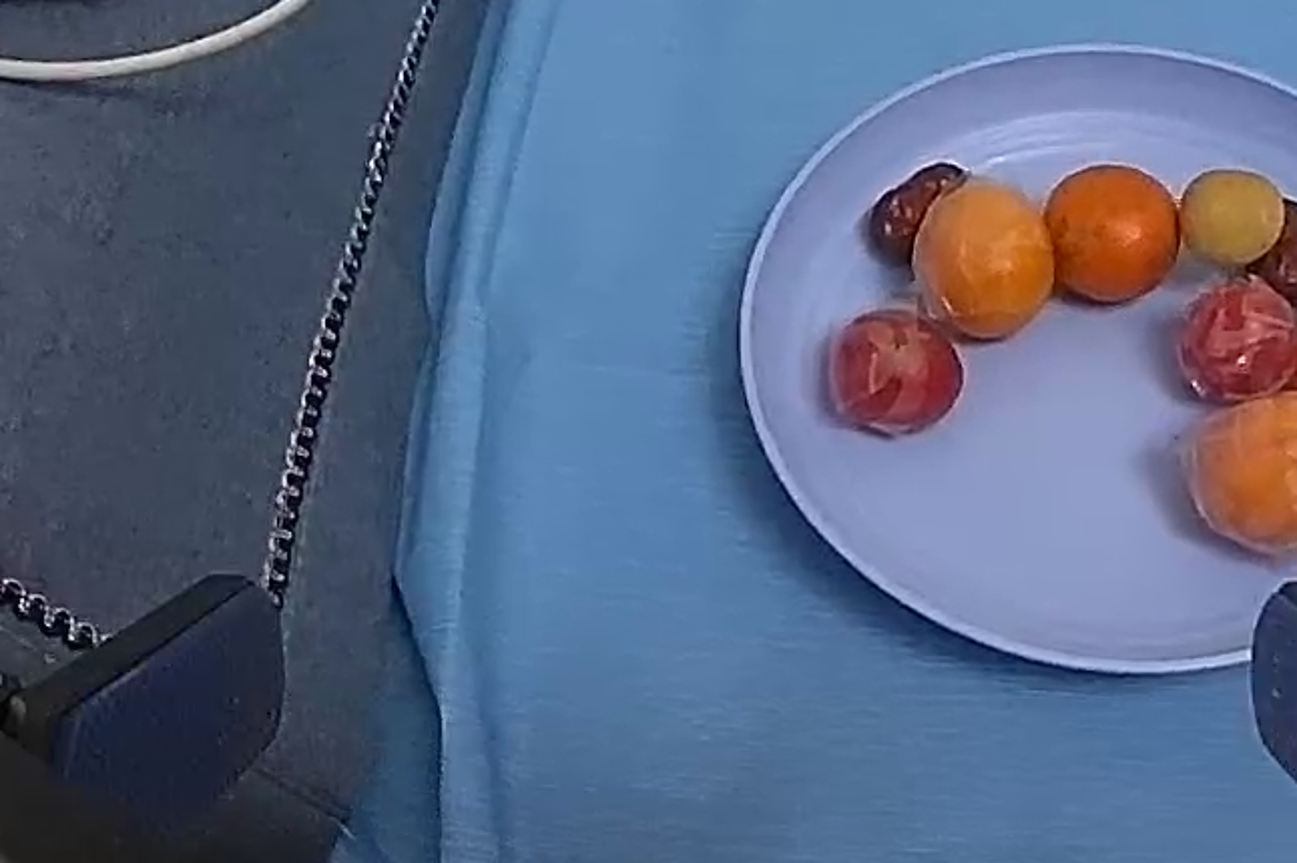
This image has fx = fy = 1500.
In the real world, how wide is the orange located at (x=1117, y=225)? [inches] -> roughly 1.4 inches
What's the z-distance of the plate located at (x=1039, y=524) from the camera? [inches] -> roughly 14.3 inches
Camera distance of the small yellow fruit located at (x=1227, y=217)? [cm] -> roughly 38.1 centimetres
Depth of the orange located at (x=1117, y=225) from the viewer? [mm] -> roughly 386 millimetres
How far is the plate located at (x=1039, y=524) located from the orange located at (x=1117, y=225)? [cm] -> roughly 8.2 centimetres
